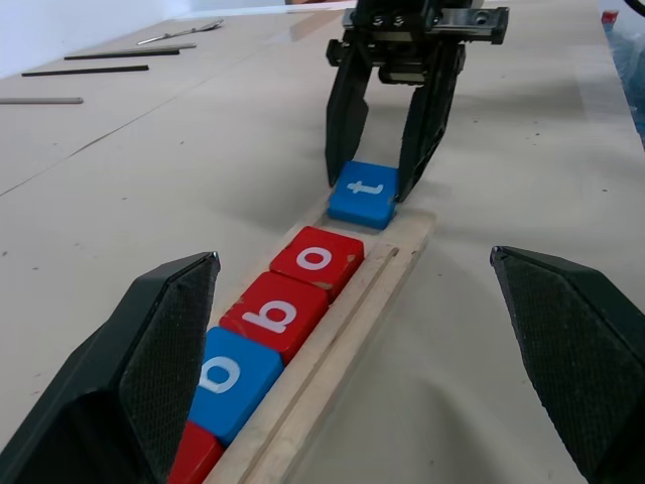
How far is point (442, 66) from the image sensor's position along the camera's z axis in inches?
7.39

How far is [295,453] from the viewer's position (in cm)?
11.5

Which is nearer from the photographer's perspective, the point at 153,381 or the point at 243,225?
the point at 153,381

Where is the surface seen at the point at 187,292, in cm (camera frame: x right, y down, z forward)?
(-2.8, 1.0, 8.2)

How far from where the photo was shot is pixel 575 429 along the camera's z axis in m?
0.070

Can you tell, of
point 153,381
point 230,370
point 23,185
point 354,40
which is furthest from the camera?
point 23,185

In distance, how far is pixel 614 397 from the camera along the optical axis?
6.2cm

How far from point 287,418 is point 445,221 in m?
0.137

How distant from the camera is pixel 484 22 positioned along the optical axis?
179 mm

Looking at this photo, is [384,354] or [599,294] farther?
[384,354]

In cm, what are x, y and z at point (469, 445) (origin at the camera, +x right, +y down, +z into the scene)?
(4.5, 6.3, 12.3)

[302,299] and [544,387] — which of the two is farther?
[302,299]

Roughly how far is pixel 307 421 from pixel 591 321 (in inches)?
3.33

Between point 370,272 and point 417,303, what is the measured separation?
3.0cm

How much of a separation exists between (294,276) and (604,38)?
1.557 feet

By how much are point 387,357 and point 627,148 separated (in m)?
0.214

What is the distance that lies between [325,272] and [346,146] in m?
0.090

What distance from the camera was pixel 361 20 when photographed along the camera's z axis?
19.8cm

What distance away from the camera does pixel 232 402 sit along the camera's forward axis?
0.395 feet

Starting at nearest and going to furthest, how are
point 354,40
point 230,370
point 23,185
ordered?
point 230,370, point 354,40, point 23,185

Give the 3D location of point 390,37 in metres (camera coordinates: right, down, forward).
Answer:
(0.033, -0.104, 0.197)

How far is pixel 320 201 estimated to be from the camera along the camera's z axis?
0.704 ft

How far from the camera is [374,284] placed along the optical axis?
16.2 centimetres
